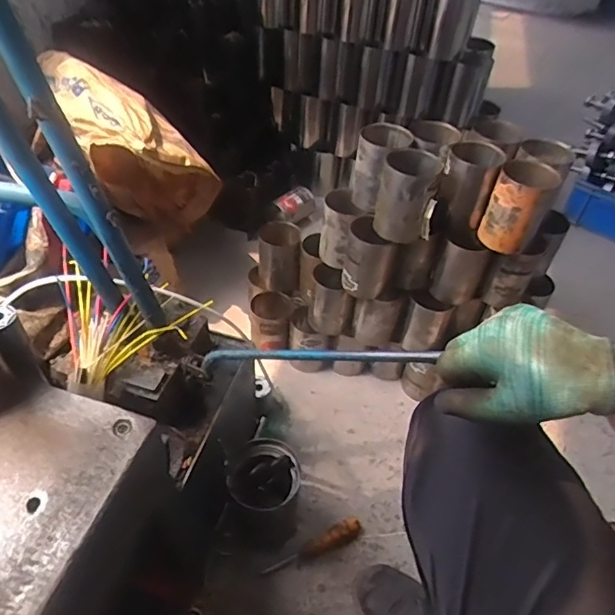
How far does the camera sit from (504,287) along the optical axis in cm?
93.2

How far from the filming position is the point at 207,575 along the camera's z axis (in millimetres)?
836

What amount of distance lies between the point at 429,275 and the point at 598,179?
906 millimetres

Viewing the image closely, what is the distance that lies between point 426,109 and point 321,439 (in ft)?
3.075

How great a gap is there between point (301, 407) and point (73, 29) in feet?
3.690

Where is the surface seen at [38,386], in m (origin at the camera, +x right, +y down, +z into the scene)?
(-0.301, 0.089, 0.572)

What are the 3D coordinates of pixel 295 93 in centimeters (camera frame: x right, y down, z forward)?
(-3.5, -61.7, 146.7)

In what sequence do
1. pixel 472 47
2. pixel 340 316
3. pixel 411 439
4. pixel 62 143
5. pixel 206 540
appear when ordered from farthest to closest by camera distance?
pixel 472 47, pixel 340 316, pixel 206 540, pixel 411 439, pixel 62 143

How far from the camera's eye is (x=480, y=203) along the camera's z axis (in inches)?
35.04

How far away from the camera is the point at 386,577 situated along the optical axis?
32.44 inches

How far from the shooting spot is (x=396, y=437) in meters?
1.046

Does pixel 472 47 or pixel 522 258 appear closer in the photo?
pixel 522 258

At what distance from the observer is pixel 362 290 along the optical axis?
3.130ft

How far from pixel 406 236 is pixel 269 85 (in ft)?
2.762

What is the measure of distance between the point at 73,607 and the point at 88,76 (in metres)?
0.939

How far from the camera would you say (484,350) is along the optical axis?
1.341 ft

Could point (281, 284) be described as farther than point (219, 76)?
No

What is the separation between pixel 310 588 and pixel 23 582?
53.3cm

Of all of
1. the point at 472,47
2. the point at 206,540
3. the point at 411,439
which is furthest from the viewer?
the point at 472,47

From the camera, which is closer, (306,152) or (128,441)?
(128,441)

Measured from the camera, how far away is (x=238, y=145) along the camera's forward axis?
1458mm

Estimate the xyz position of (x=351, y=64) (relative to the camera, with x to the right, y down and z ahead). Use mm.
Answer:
(121, -667, 1401)

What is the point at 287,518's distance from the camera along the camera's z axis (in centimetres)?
91.4
